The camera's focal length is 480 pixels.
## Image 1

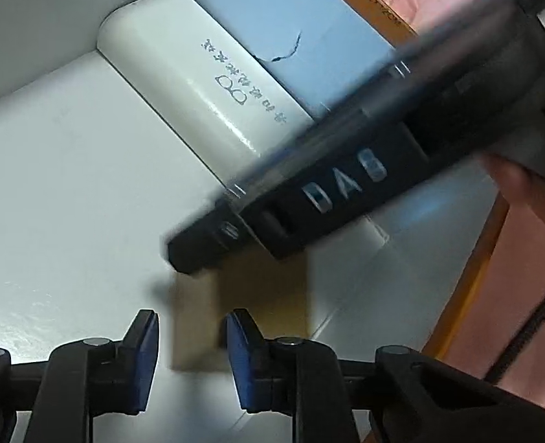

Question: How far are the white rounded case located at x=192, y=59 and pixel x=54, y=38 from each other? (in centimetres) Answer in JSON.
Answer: {"result_cm": 7.8}

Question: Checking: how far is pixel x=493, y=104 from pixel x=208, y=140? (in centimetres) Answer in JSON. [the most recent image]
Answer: {"result_cm": 19.0}

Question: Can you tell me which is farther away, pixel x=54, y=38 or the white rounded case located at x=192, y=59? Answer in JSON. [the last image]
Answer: {"result": "white rounded case located at x=192, y=59"}

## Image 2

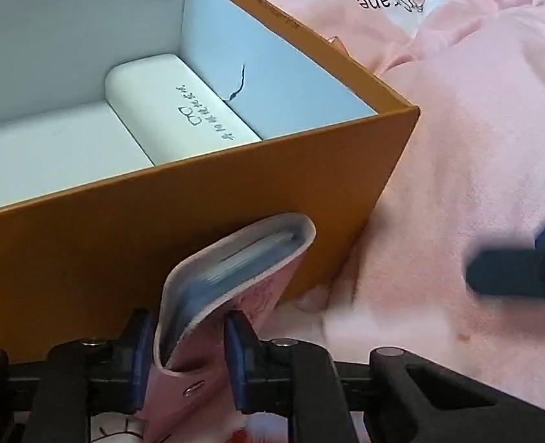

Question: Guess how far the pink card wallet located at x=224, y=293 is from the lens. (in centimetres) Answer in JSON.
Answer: {"result_cm": 14.0}

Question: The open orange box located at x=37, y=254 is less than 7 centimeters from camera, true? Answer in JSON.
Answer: {"result": false}

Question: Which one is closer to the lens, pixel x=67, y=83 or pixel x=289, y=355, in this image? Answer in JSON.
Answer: {"result": "pixel x=289, y=355"}

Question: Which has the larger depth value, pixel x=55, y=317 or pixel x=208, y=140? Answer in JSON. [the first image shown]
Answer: {"result": "pixel x=208, y=140"}

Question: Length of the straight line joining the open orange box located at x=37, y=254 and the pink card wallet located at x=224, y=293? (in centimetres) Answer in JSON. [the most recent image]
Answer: {"result_cm": 5.7}

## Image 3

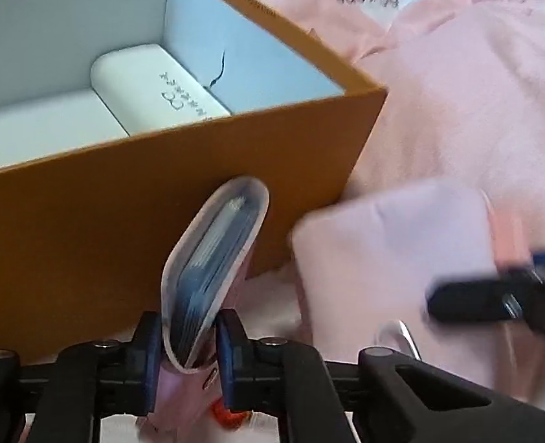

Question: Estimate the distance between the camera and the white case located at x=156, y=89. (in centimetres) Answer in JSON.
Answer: {"result_cm": 33.0}

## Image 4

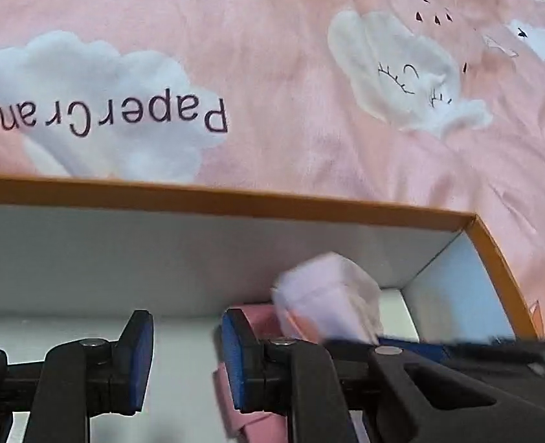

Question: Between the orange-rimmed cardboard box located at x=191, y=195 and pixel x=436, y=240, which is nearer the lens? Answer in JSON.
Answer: {"result": "orange-rimmed cardboard box located at x=191, y=195"}

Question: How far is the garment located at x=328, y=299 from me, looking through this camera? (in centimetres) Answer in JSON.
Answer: {"result_cm": 22.9}

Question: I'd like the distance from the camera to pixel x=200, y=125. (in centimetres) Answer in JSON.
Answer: {"result_cm": 30.2}

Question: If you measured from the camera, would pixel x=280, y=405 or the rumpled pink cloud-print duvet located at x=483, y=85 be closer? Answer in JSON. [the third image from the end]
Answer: {"result": "pixel x=280, y=405"}

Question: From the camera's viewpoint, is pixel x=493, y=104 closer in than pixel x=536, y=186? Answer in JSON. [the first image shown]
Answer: {"result": true}

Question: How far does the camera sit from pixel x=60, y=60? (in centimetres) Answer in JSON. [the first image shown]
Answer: {"result_cm": 24.1}

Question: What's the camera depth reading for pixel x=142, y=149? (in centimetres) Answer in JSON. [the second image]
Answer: {"result_cm": 32.2}

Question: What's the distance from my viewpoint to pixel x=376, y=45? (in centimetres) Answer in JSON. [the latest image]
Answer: {"result_cm": 47.7}

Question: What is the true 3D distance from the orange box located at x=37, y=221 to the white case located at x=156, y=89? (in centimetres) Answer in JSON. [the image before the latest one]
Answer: {"result_cm": 20.7}

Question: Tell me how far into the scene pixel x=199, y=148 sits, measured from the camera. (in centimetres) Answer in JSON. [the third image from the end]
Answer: {"result_cm": 29.1}

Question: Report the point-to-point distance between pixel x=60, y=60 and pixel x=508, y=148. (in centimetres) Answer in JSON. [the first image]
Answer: {"result_cm": 22.9}

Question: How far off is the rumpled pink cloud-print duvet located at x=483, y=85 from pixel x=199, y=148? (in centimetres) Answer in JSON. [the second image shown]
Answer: {"result_cm": 19.0}

